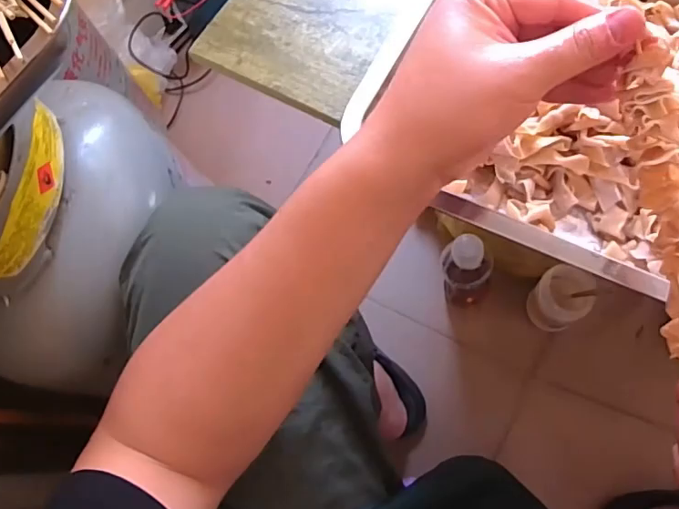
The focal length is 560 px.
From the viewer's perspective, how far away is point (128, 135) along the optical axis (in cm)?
49.0

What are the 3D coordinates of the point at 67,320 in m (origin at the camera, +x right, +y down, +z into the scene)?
(-0.222, 0.060, 0.416)

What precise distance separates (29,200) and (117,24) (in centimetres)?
66.4

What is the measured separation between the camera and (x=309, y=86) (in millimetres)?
404

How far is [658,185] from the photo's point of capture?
0.753 feet

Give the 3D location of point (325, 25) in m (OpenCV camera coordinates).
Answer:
(-0.015, -0.179, 0.418)

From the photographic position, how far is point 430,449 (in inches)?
32.98

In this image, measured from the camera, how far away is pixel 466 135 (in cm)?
23.9

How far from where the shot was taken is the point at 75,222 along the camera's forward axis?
421mm

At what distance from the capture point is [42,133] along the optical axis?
1.292ft

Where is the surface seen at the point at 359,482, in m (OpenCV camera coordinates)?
(0.010, 0.188, 0.433)

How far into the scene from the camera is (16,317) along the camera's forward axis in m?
0.416

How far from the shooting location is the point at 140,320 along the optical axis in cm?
39.1
